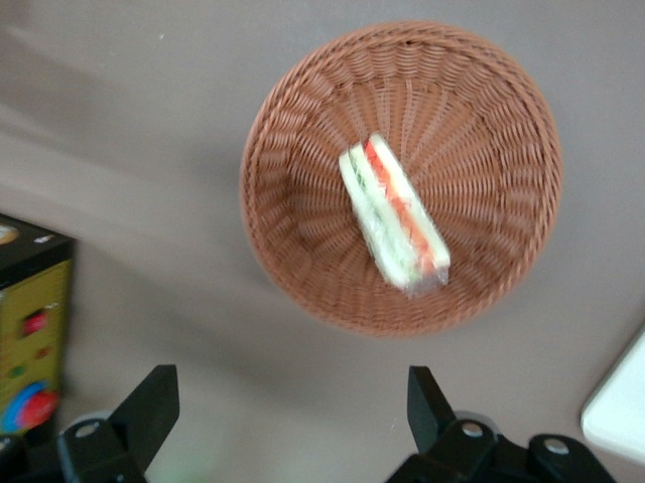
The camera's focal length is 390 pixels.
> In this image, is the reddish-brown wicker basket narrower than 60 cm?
yes
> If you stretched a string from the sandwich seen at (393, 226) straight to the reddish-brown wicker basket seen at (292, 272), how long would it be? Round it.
13 cm
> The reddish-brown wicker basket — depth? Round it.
41 cm
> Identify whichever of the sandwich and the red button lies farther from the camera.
the red button
